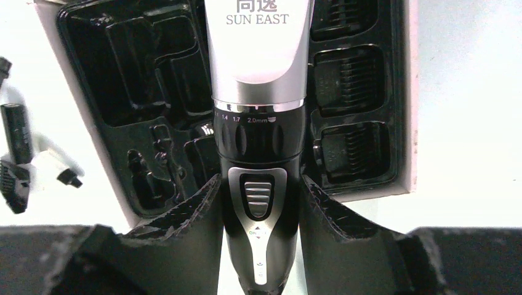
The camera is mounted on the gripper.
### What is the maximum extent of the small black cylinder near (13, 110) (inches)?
Around 2.6in

